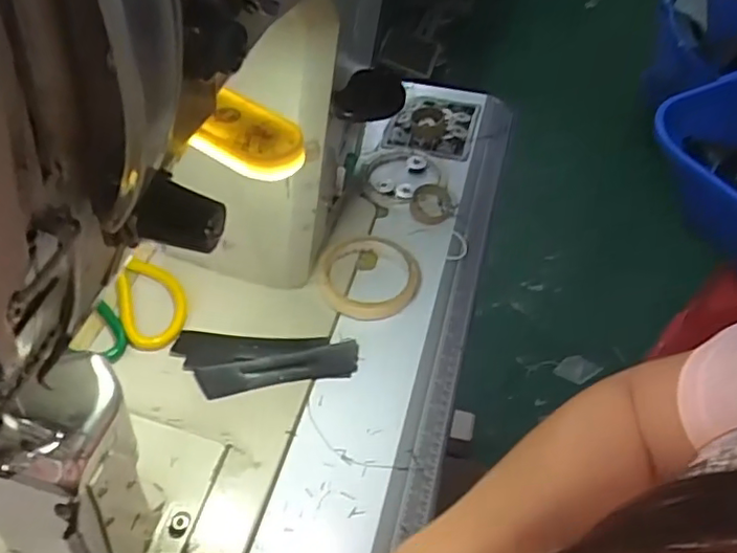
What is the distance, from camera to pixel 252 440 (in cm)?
49.0

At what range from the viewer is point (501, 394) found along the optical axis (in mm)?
1370

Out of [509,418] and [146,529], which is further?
[509,418]

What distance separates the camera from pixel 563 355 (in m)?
1.466

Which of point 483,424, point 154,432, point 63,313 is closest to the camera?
point 63,313

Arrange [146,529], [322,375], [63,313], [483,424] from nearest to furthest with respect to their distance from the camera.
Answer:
[63,313] < [146,529] < [322,375] < [483,424]

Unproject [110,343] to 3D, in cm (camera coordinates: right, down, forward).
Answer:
(-20.2, 5.2, 51.0)

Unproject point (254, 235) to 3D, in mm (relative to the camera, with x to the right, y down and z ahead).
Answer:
(-93, -34, 535)

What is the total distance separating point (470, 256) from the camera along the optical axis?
630mm

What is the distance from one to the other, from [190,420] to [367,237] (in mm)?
230

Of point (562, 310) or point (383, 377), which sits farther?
point (562, 310)

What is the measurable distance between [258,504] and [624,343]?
119.7 centimetres

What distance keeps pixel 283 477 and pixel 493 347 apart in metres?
1.083

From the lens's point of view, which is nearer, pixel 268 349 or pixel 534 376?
pixel 268 349

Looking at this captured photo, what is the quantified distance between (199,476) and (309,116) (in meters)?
0.261

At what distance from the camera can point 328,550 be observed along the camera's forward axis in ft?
1.455

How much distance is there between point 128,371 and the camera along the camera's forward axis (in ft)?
1.678

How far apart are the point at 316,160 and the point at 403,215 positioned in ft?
0.652

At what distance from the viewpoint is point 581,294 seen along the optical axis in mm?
1520

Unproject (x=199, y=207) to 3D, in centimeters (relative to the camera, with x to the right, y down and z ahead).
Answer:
(-5.5, -2.2, 21.4)

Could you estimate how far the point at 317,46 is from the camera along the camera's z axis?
1.282 ft

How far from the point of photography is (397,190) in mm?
673

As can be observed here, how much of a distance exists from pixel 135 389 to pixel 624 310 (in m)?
1.253
